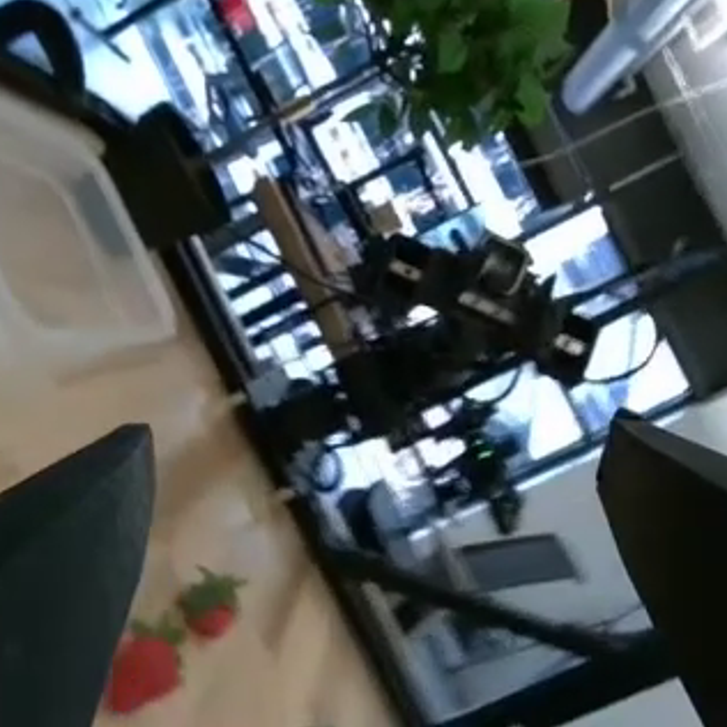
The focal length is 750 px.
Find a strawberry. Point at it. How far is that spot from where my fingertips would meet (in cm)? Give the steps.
Where the fingertips would meet: at (373, 453), depth ≈ 11.0 cm
Strawberry: at (208, 601), depth ≈ 45.4 cm
Forward = object depth - fingertip depth = 45.4 - 11.0 = 34.4 cm
Right of the fingertips ≈ -6.9 cm
Down from the fingertips ≈ 15.1 cm
Total distance = √(forward² + right² + down²) = √(34.4² + (-6.9)² + 15.1²) = 38.2 cm
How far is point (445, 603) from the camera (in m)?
0.768
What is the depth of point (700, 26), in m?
3.955
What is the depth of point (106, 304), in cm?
42.0
